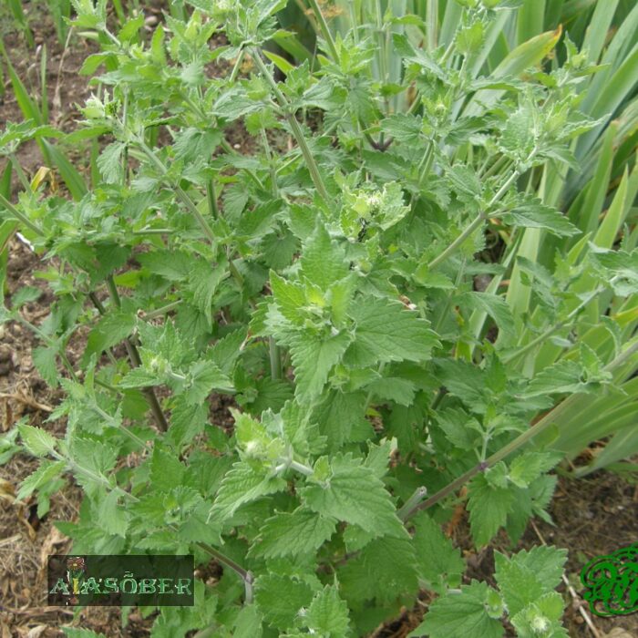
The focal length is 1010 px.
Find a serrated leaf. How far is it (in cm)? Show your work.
Pixel: (355, 498)
Opposite edges: (307, 485), (405, 531)
Size in the image = √((405 − 307)² + (531 − 485)²) = 108 px
Real size ≈ 5.6 cm
Distance from the camera = focal length × real size / size in the image = 1010 × 5.6 / 108 = 52.4 cm
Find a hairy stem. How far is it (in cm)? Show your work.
Pixel: (137, 361)
Opposite edges: (108, 277), (164, 430)
Size in the image = √((164 − 108)² + (430 − 277)²) = 163 px
Real size ≈ 12.4 cm
Distance from the camera = focal length × real size / size in the image = 1010 × 12.4 / 163 = 76.8 cm
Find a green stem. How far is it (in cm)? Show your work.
Pixel: (134, 499)
Opposite edges: (52, 450), (252, 581)
Size in the image = √((252 − 52)² + (581 − 450)²) = 239 px
Real size ≈ 14.8 cm
Distance from the camera = focal length × real size / size in the image = 1010 × 14.8 / 239 = 62.5 cm
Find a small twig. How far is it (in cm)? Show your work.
Pixel: (572, 592)
Opposite edges: (531, 520), (598, 637)
Size in the image = √((598 − 531)² + (637 − 520)²) = 135 px
Real size ≈ 9.9 cm
Distance from the camera = focal length × real size / size in the image = 1010 × 9.9 / 135 = 74.1 cm
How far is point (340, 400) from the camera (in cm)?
56.8
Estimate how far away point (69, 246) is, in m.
0.641
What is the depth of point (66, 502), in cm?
81.1
